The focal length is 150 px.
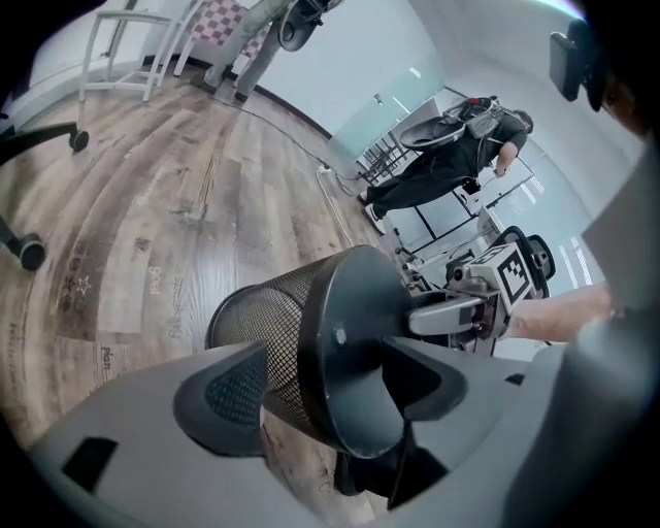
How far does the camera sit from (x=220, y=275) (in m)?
0.319

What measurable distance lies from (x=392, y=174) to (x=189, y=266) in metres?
2.294

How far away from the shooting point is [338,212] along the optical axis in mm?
950

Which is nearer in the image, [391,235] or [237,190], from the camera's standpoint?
[237,190]

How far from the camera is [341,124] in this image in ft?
6.667

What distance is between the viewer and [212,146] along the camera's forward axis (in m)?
0.463

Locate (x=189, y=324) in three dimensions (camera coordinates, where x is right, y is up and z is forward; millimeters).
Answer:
(-262, -114, 231)

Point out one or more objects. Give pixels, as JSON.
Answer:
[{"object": "wood floor", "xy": [175, 206]}, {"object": "wastebasket", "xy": [263, 319]}]

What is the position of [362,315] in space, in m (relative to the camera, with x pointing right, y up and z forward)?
(0.028, -0.038, 0.114)

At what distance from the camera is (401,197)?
1.077 meters

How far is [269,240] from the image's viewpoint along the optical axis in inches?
18.60

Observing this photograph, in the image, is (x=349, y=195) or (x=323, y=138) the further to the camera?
(x=323, y=138)

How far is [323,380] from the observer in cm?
8.8

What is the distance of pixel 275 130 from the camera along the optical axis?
973mm

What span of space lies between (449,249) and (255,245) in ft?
5.517

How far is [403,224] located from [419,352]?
2.231 meters

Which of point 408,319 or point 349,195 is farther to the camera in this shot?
point 349,195

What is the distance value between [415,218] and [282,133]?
1.753 m
